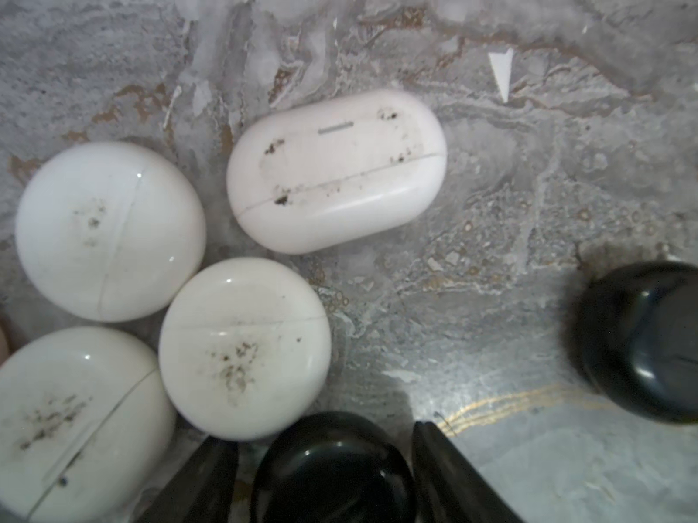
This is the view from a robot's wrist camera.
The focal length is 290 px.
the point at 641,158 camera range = 11.7 centimeters
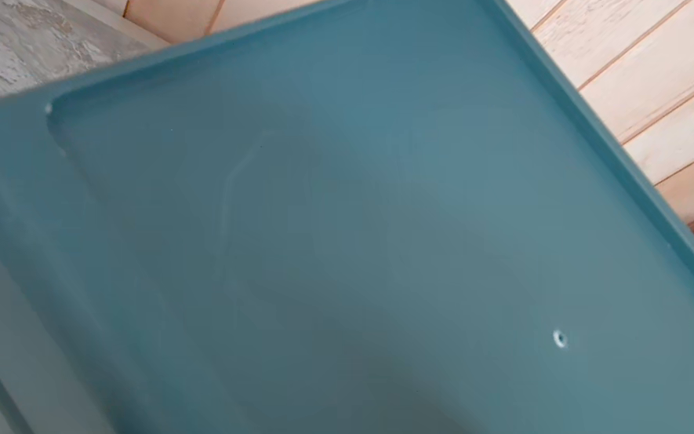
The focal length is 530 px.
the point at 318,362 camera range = 8.9 centimeters
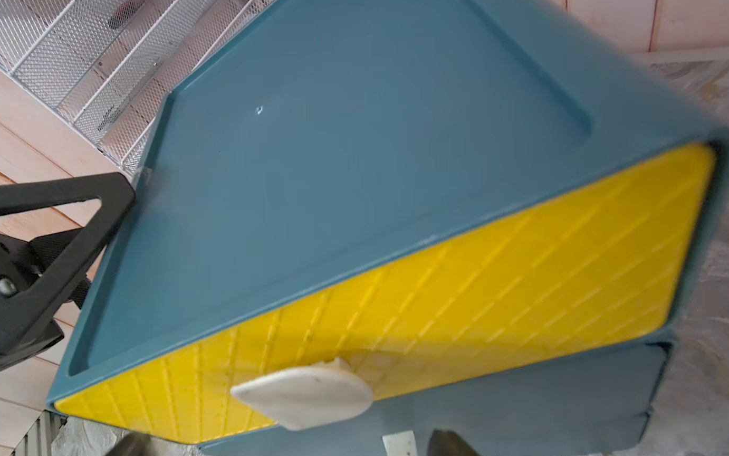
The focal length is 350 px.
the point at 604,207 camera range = 7.5 centimeters
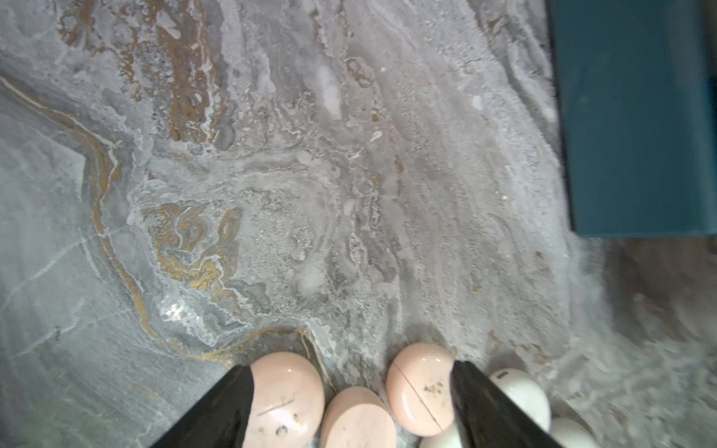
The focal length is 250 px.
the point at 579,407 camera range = 19.3 centimeters
